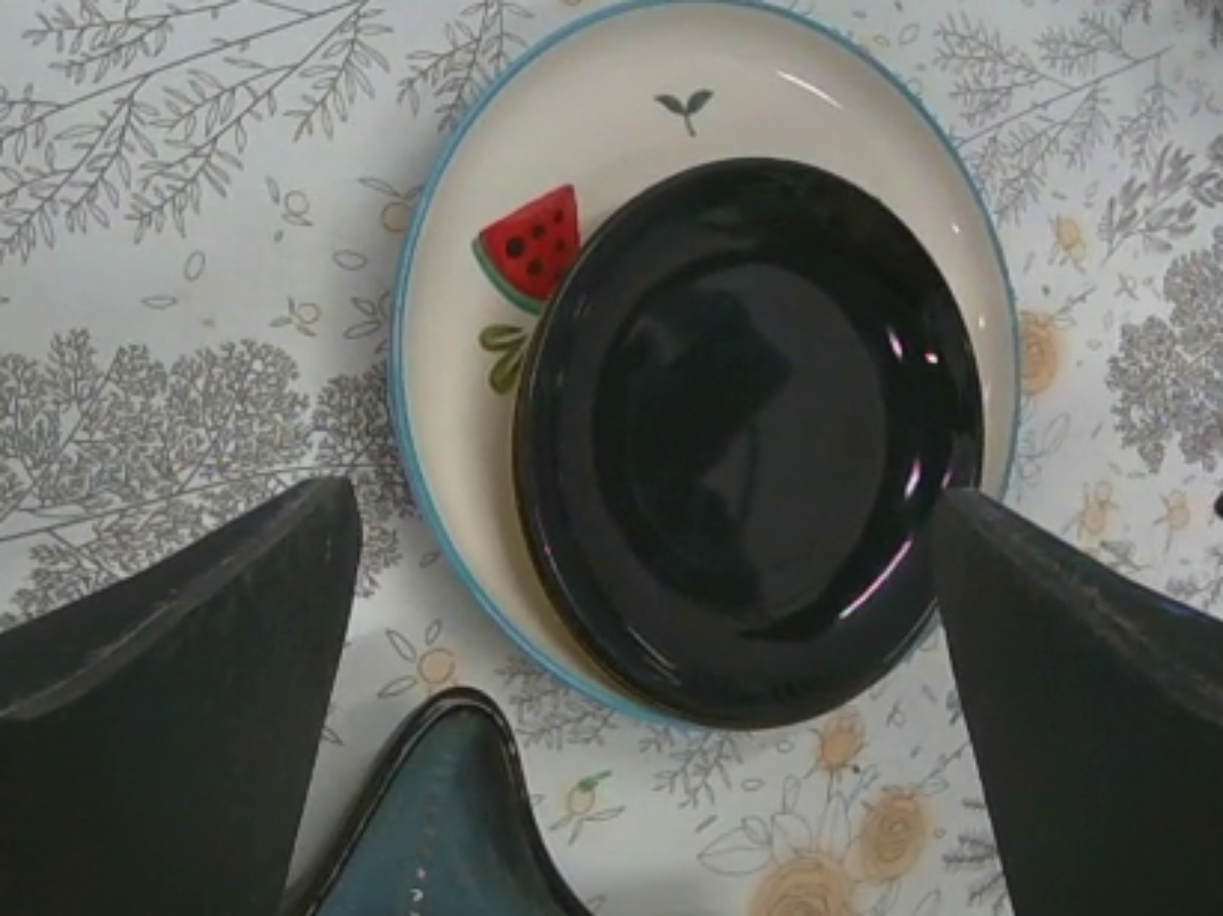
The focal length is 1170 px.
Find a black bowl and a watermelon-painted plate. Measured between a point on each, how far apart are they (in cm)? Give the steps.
Black bowl: pixel (751, 379), depth ≈ 32.6 cm
Watermelon-painted plate: pixel (659, 87), depth ≈ 32.9 cm
Offset in the image plane ≈ 8.6 cm
Depth offset = 32.9 − 32.6 = 0.3 cm
Distance = √(offset in the image plane² + depth offset²) = √(8.6² + 0.3²) = 8.6 cm
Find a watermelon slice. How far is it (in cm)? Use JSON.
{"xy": [528, 251], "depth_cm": 30.9}
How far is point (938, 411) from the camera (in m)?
0.34
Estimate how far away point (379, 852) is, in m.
0.28
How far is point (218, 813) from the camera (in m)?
0.10
